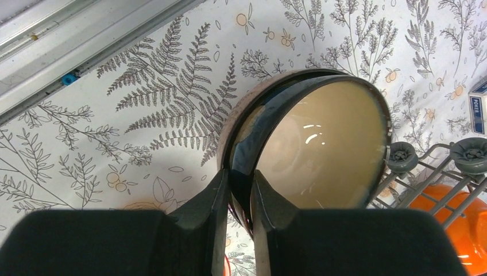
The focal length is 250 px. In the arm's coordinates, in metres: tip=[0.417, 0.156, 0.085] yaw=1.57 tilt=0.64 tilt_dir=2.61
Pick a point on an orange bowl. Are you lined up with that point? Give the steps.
Orange bowl: at (467, 229)
Where the gripper would land if lowered straight down: (212, 137)
Gap right in the image ≈ 0.269 m
Gap up in the image ≈ -0.116 m
Image right, in the arm's axes = (cos(yaw), sin(yaw)) = (cos(1.57), sin(1.57)) = (0.001, 1.000)
Image up, in the arm's axes = (-sin(yaw), cos(yaw)) = (-1.000, 0.001)
Move = gap right × image right + gap up × image up = 0.269 × (0.001, 1.000) + (-0.116) × (-1.000, 0.001) = (0.116, 0.269) m
New position = tip + move = (0.417, 0.156) + (0.116, 0.269) = (0.533, 0.425) m
Length of the move = √(0.116² + 0.269²) = 0.293 m
Lined up (within 0.02 m)? 0.293 ≥ 0.02, so no
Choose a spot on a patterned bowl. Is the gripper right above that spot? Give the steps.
Patterned bowl: at (313, 112)
Where the gripper would land if lowered straight down: (212, 137)
Gap right in the image ≈ 0.058 m
Gap up in the image ≈ 0.029 m
Image right, in the arm's axes = (cos(yaw), sin(yaw)) = (cos(1.57), sin(1.57)) = (0.001, 1.000)
Image up, in the arm's axes = (-sin(yaw), cos(yaw)) = (-1.000, 0.001)
Move = gap right × image right + gap up × image up = 0.058 × (0.001, 1.000) + 0.029 × (-1.000, 0.001) = (-0.029, 0.058) m
New position = tip + move = (0.417, 0.156) + (-0.029, 0.058) = (0.388, 0.214) m
Length of the move = √((-0.029)² + 0.058²) = 0.065 m
Lined up (within 0.02 m)? 0.065 ≥ 0.02, so no
